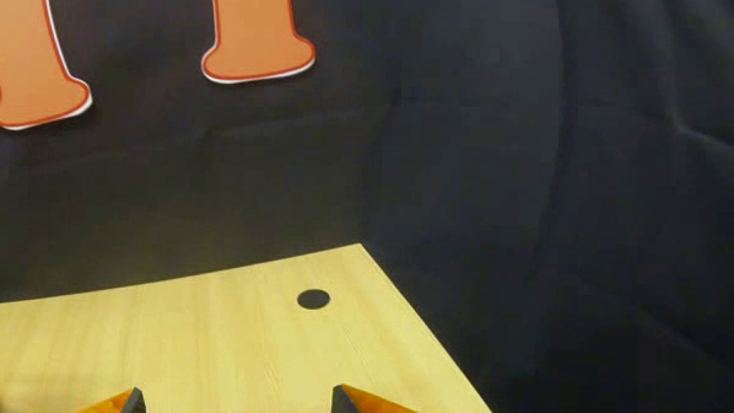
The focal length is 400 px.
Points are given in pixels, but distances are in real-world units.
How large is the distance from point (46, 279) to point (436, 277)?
0.781 metres

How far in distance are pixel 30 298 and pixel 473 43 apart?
0.965 meters

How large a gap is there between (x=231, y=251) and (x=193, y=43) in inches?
16.27

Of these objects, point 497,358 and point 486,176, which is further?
point 497,358

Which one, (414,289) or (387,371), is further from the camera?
(414,289)

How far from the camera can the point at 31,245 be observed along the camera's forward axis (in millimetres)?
481

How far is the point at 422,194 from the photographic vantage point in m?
0.736

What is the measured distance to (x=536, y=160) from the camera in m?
0.631

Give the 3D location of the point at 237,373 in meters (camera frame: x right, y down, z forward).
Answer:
(-0.163, 0.261, 0.476)

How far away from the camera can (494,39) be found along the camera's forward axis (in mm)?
569

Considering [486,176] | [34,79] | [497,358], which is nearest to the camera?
[34,79]

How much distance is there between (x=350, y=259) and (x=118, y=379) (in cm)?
47.9

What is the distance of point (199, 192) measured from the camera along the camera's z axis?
1.898ft

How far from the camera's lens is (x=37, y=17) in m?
0.315

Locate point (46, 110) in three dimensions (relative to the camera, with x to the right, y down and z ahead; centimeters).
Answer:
(-41.7, -16.3, 38.8)

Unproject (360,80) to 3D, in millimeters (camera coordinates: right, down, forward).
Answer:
(1, -220, 592)

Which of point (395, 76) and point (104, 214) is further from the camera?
point (395, 76)

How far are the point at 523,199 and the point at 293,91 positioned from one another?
1.441ft

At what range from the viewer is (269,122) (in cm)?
56.5

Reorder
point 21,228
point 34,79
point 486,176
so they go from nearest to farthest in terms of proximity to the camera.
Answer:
point 34,79
point 21,228
point 486,176

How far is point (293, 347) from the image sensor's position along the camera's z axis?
532 mm

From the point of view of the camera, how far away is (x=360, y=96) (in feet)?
1.992

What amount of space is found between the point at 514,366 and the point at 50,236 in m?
0.983
